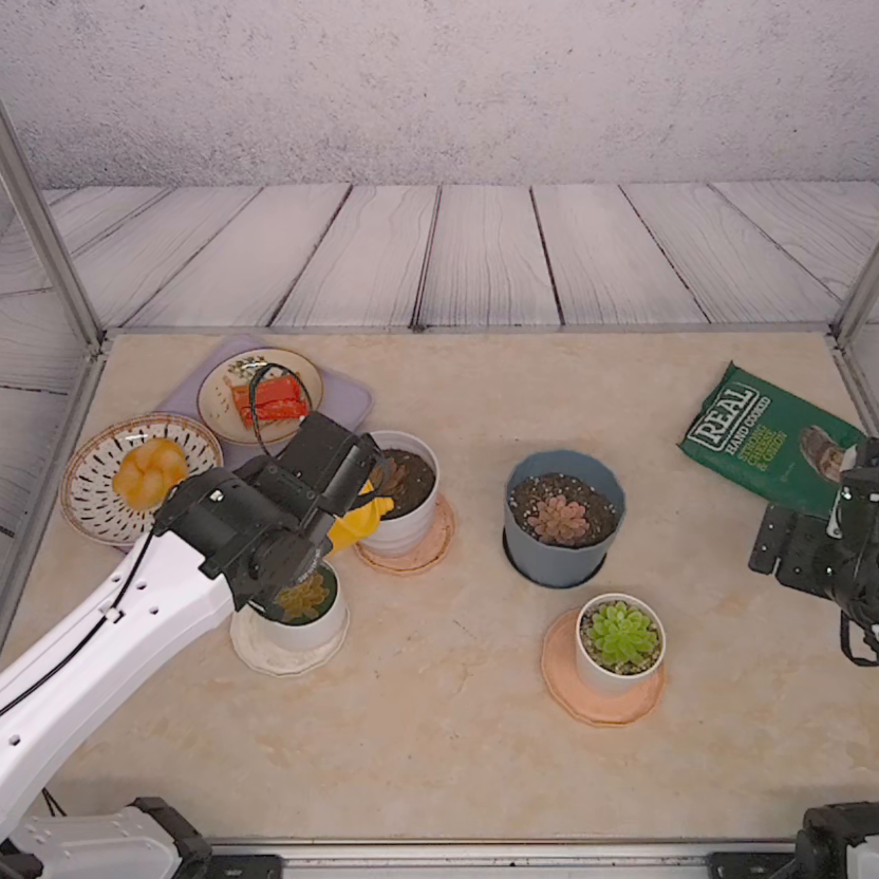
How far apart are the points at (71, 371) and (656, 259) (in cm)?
91.2
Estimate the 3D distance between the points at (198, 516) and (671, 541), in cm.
68.1
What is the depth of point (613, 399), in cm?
115.0
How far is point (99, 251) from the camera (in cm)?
115.9
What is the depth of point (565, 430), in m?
1.115
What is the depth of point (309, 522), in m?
0.578
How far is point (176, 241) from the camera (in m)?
1.152
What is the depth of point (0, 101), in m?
0.979
